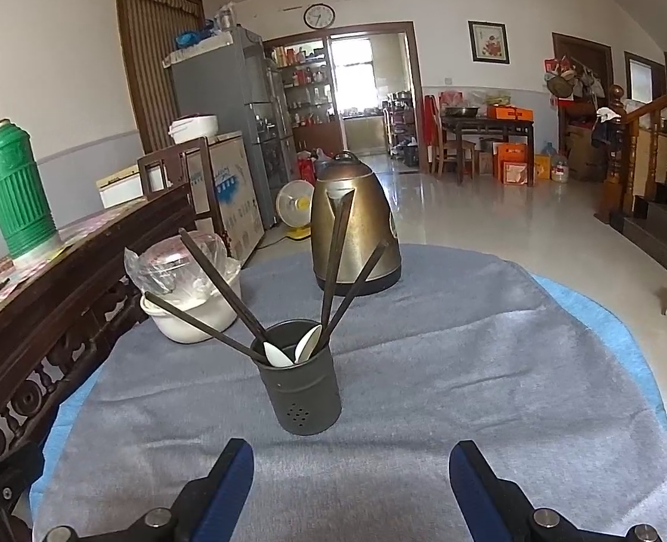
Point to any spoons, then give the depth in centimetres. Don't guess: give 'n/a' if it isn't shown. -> (278, 355), 31.0 cm
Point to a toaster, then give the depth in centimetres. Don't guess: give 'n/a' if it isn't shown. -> n/a
